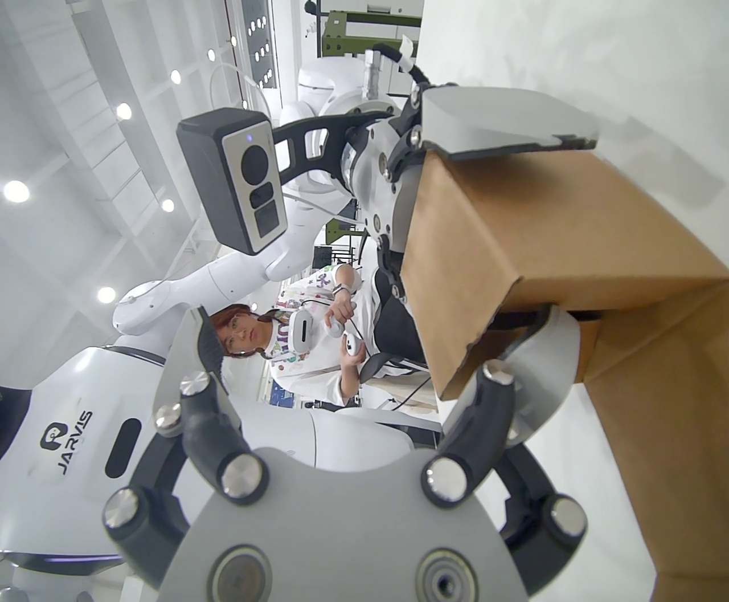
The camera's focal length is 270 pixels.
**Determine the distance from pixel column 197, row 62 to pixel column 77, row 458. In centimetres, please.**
Approx. 712.2 cm

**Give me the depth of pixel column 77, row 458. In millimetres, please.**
Approx. 281 mm

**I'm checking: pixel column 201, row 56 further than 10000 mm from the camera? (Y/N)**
N

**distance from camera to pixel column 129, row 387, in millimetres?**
Approx. 356 mm

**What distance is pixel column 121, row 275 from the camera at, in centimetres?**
Approx. 417.3 cm

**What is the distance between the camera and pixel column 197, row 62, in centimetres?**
Approx. 498.8 cm

